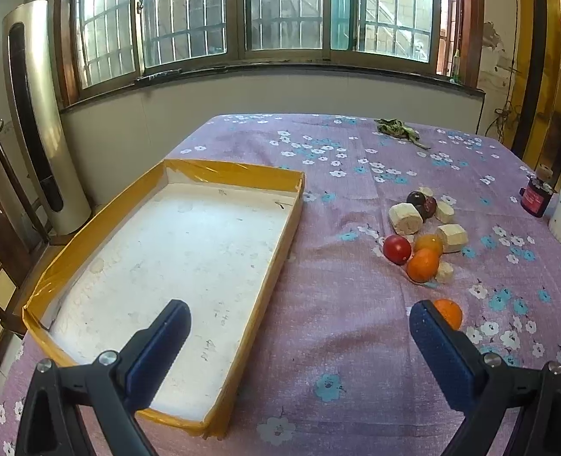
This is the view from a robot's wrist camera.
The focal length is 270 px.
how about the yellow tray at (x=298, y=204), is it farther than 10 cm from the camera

yes

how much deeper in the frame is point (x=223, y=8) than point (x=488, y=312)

92.1 cm

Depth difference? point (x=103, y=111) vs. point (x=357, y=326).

110.6 cm

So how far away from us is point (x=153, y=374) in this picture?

7.3 cm

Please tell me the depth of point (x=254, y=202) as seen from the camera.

35.7 cm

